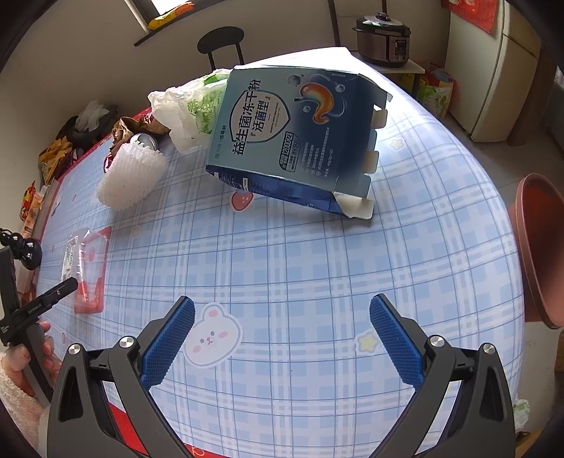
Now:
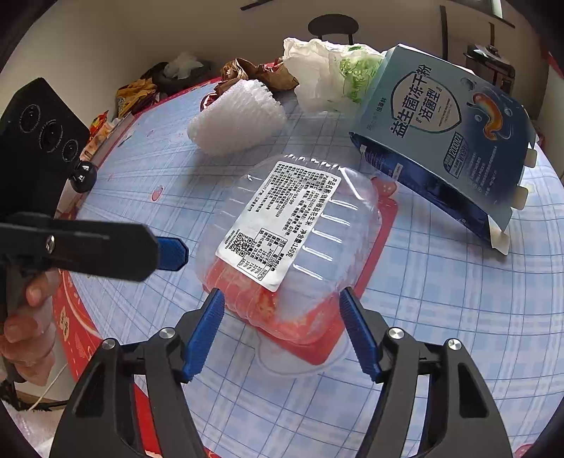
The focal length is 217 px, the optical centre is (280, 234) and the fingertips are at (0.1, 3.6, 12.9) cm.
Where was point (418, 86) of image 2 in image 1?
[250, 103]
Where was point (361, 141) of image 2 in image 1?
[213, 169]
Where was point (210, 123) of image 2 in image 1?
[110, 187]
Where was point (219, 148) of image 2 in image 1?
[123, 204]
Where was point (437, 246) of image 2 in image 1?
[293, 234]
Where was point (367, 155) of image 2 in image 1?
[221, 179]
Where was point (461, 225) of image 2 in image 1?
[312, 208]
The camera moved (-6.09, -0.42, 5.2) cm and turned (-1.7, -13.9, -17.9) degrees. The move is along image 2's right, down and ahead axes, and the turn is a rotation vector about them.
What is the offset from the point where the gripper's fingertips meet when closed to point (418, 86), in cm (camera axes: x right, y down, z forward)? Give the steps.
In image 1: (250, 103)
Lens distortion: too large to triangulate
Depth by eye ≈ 12.1 cm
Right of the camera ≈ 11.5 cm
Down from the camera ≈ -12.4 cm
Offset = (right, down, depth) - fingertips = (11.5, -12.4, 12.1) - (0.1, 3.6, 12.9) = (11.4, -16.0, -0.8) cm
Would closing now pinch that exact spot? no
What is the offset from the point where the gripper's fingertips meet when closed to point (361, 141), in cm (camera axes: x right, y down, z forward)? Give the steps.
In image 1: (213, 169)
Lens distortion: too large to triangulate
Depth by eye ≈ 16.1 cm
Right of the camera ≈ 6.7 cm
Down from the camera ≈ -7.8 cm
Offset = (right, down, depth) - fingertips = (6.7, -7.8, 16.1) - (0.1, 3.6, 12.9) = (6.6, -11.4, 3.2) cm
Would closing now pinch that exact spot? no
